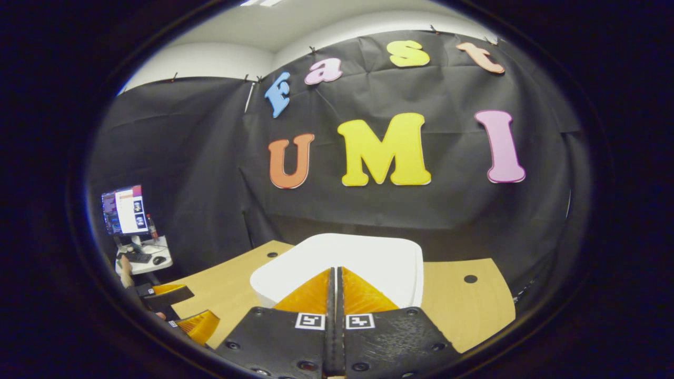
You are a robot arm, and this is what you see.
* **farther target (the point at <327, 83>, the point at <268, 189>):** The point at <268, 189>
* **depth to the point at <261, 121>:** 90.4 centimetres
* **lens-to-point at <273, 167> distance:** 87.6 centimetres
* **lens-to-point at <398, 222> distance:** 60.1 centimetres
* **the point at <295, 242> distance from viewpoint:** 87.3 centimetres
